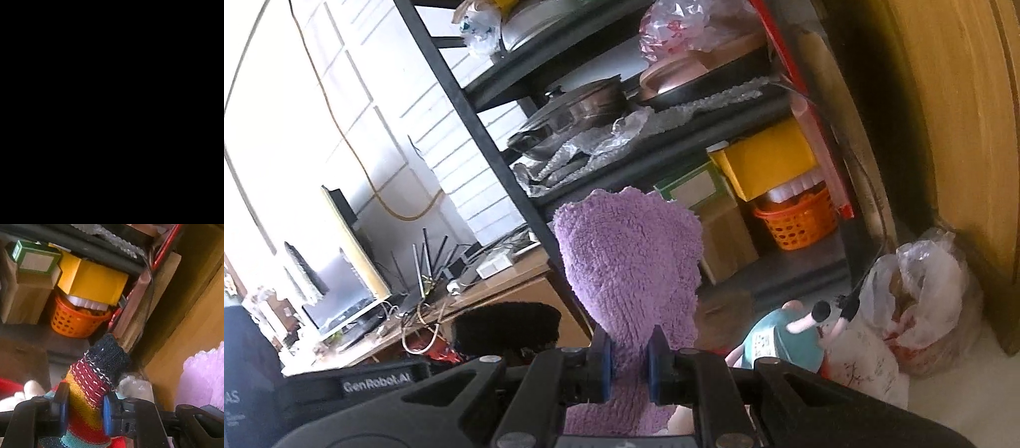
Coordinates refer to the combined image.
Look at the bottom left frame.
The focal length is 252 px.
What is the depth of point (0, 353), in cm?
53.7
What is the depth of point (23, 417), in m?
0.083
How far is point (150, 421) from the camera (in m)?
0.082
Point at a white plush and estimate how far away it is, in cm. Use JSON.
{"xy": [30, 389], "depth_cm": 36.5}
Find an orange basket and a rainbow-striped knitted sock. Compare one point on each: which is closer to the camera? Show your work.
Orange basket: pixel (77, 319), depth ≈ 86.4 cm
Rainbow-striped knitted sock: pixel (94, 389), depth ≈ 12.1 cm
Compare the depths: 12.1 < 86.4
Closer to the camera: rainbow-striped knitted sock
